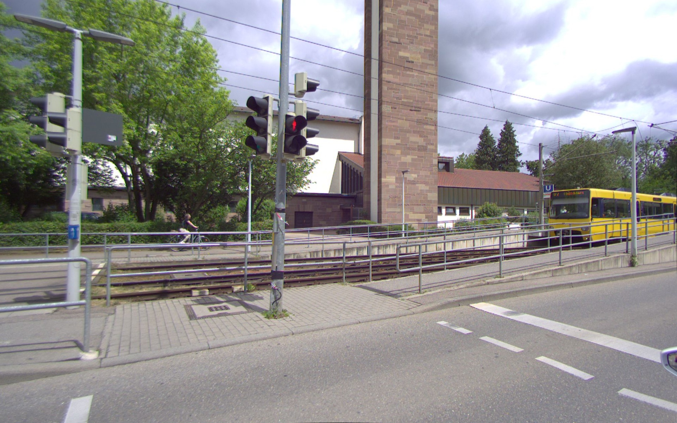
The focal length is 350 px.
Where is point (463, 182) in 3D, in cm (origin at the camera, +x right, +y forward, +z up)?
(1224, 3458, 302)

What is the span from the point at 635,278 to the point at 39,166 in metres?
23.5

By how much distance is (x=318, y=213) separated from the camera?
38.4 m

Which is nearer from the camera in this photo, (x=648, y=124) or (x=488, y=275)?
(x=488, y=275)

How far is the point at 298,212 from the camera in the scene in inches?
1499

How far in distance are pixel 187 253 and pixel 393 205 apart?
1758 cm

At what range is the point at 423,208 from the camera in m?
28.5

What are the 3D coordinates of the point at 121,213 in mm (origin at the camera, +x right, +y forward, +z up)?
(-10452, 16498, 26)

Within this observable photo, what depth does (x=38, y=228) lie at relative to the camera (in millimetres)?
13873

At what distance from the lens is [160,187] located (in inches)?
740

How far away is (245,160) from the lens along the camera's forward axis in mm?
17766

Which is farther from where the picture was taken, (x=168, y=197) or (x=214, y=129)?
(x=168, y=197)

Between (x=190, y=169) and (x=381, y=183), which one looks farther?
(x=381, y=183)

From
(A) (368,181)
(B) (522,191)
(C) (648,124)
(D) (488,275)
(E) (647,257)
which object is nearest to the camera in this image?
(D) (488,275)

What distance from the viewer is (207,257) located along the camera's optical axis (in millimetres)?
12541

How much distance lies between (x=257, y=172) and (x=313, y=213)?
19628mm

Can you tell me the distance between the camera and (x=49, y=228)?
14.0 metres

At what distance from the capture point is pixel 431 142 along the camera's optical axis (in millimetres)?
28817

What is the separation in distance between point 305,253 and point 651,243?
41.2 ft

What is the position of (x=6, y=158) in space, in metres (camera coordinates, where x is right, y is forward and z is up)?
(-13.74, 14.27, 2.19)

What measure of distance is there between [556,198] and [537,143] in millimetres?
6125

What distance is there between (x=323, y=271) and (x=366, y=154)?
21.6m

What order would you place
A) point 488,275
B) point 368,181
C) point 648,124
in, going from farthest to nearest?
point 368,181 > point 648,124 > point 488,275
